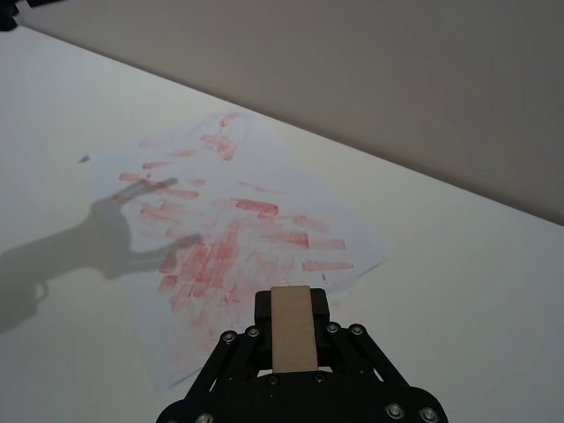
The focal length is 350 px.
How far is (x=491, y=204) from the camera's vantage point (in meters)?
0.328

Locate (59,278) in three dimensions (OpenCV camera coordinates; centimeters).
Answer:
(-18.3, 5.5, 28.5)

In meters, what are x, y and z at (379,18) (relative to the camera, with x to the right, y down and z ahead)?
(0.089, -0.174, 0.311)

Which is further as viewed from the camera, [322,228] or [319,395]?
[322,228]

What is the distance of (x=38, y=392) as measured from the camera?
0.740 feet

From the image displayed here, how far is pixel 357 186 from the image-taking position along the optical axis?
35.6 centimetres

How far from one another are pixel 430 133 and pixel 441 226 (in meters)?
0.099

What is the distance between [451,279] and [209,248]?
203 millimetres

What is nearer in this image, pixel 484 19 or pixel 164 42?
pixel 484 19

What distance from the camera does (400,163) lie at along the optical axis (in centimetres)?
39.6

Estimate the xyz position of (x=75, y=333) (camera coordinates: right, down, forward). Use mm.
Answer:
(-150, 89, 252)

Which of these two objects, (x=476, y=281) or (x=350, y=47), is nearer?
(x=476, y=281)

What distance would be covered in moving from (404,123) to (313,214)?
0.140m

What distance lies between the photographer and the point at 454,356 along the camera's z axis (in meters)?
0.235

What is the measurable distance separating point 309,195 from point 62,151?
0.294 metres

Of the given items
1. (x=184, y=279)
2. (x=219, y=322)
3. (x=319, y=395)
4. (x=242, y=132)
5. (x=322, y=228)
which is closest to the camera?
(x=319, y=395)

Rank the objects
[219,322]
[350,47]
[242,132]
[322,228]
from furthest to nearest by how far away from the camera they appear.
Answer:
[242,132] → [350,47] → [322,228] → [219,322]

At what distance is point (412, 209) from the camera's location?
33.1 cm

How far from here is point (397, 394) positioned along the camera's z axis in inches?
4.02

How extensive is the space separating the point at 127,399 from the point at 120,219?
165mm

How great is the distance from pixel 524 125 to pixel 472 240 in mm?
105

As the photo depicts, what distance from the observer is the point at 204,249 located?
0.995ft

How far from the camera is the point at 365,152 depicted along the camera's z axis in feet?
1.288
